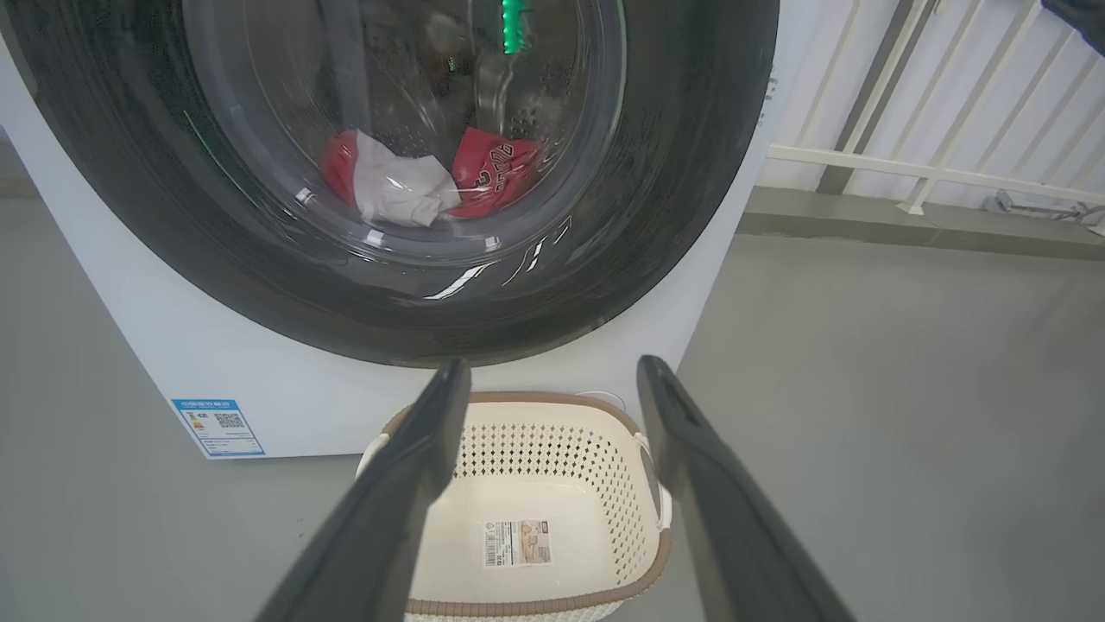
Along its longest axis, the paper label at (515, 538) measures 0.081 m.
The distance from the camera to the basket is 0.592 m.
